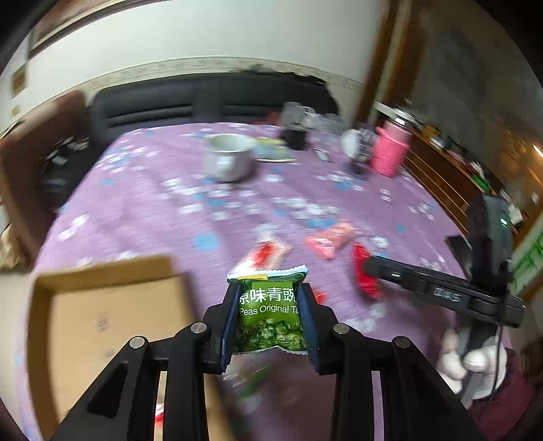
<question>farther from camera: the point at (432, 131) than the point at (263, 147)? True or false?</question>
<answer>True.</answer>
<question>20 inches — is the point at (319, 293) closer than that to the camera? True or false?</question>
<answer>True.</answer>
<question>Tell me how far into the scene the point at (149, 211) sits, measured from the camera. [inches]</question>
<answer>10.8 inches.</answer>
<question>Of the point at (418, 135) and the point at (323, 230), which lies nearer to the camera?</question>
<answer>The point at (323, 230).</answer>
